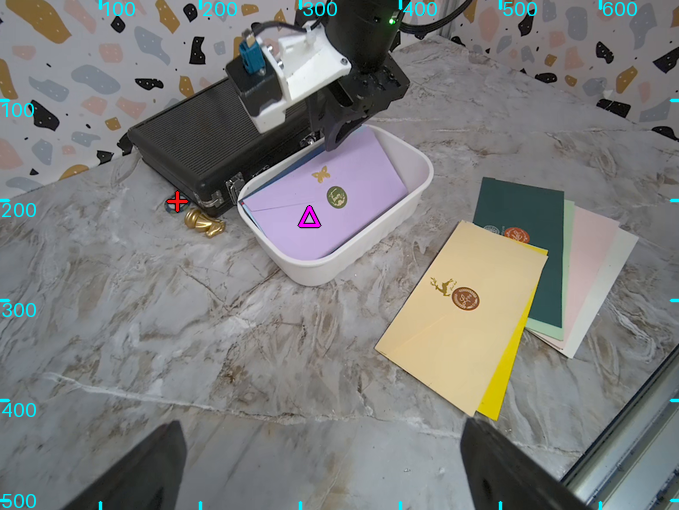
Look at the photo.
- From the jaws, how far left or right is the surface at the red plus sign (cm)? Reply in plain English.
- 22.2 centimetres left to line up with the surface at the red plus sign.
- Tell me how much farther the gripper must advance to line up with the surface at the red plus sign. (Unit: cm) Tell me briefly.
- 37.8 centimetres more.
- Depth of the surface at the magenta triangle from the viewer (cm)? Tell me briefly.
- Looks like 36.1 centimetres.
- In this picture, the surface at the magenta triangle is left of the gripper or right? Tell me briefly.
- Should be left.
